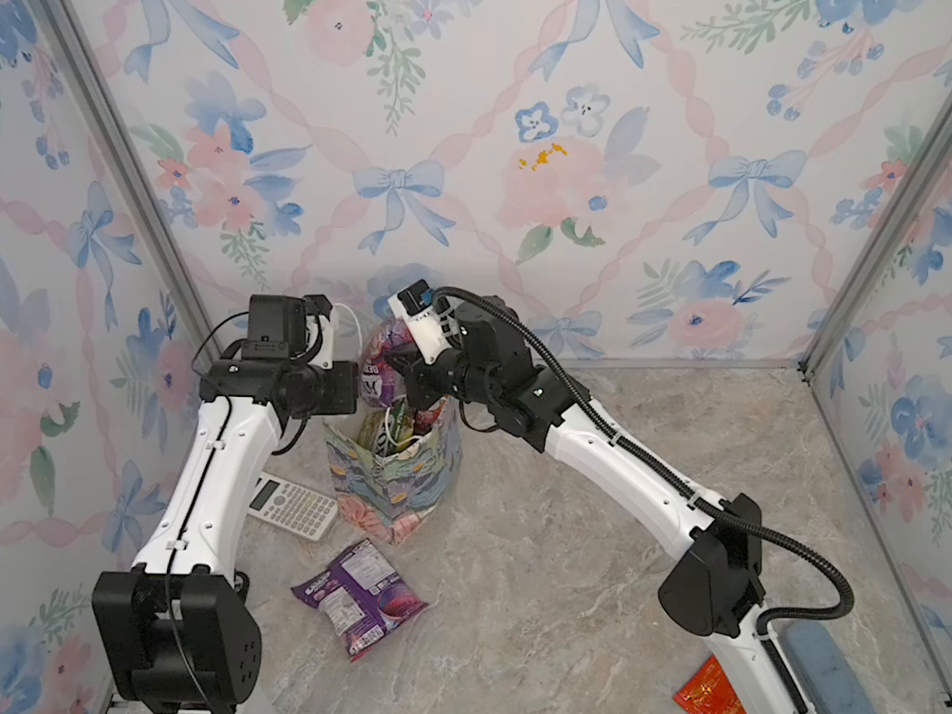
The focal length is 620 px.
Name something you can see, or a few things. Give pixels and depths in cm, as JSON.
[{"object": "white calculator", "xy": [306, 512], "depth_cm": 99.8}]
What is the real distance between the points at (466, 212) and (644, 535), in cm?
60.2
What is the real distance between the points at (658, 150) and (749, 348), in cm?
48.5
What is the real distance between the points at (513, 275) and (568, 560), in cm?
51.2
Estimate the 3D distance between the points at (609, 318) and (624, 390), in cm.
14.2
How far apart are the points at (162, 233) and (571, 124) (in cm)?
67.3
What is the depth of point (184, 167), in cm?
95.6
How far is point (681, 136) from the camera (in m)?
0.927
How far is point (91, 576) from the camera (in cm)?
45.0
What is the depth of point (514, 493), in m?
1.043
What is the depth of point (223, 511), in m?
0.493
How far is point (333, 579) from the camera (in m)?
0.910
